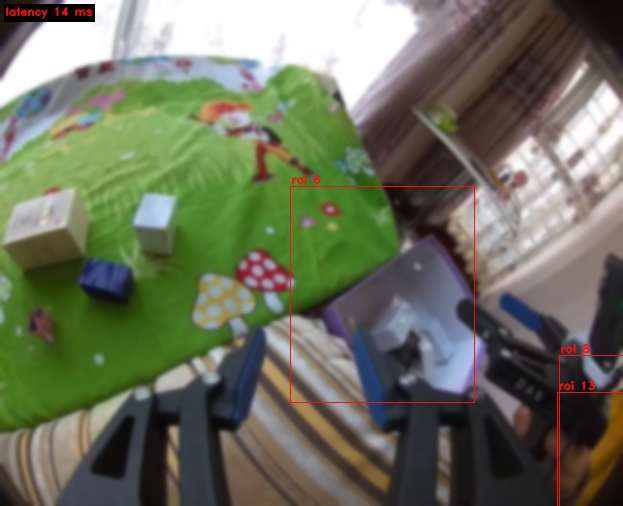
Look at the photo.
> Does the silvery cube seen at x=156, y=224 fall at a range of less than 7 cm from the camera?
no
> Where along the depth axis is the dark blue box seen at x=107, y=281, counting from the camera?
14.7 cm
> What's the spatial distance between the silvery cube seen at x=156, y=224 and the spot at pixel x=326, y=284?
18.9 cm
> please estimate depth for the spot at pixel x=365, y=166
40.0 cm
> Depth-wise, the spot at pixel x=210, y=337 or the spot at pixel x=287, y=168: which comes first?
the spot at pixel x=210, y=337
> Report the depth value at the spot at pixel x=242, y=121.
38.6 cm
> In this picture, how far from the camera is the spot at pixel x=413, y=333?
38.3 cm
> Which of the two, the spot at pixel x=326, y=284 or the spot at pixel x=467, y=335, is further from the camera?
the spot at pixel x=467, y=335
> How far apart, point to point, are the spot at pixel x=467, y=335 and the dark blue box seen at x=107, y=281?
58.9 cm
